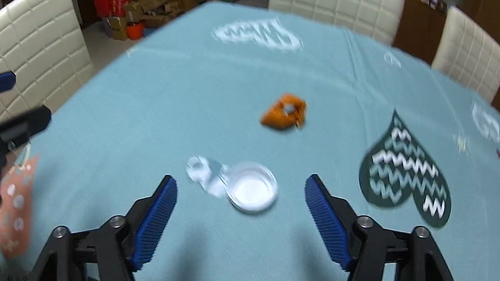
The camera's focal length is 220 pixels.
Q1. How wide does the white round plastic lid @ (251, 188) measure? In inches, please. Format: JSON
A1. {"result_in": 1.6}

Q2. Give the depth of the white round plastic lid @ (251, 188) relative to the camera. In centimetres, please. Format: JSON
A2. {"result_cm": 17.3}

